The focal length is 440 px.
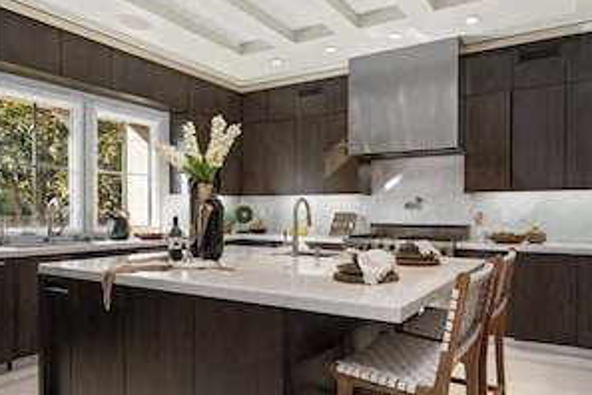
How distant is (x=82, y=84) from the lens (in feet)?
13.7

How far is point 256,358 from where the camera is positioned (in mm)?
1594

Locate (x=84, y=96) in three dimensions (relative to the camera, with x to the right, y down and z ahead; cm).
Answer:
(-186, -91, 450)

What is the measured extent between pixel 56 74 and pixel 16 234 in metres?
1.34

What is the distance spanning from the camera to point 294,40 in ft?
13.6

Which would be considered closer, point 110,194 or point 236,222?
point 110,194

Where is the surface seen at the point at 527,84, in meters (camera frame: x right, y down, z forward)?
(2.07, -0.99, 3.56)

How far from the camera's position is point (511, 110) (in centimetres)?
364

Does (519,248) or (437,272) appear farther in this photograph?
(519,248)

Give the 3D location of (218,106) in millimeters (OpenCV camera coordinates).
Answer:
(-804, -1039, 5369)

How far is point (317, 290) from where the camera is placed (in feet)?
4.91

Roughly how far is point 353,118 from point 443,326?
3032 millimetres

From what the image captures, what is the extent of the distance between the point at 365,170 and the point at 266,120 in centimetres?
145

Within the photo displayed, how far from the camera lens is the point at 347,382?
1.51m

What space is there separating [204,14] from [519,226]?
11.0 feet

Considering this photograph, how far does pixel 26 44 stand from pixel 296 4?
2061 millimetres

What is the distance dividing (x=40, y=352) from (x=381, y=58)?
3.59 meters

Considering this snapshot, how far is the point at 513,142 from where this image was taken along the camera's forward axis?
143 inches

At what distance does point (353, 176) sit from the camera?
475 cm

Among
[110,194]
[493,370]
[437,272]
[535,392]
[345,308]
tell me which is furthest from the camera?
[110,194]

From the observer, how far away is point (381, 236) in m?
4.44

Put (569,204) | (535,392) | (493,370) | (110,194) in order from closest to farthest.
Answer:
(535,392), (493,370), (569,204), (110,194)

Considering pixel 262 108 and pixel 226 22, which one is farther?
pixel 262 108
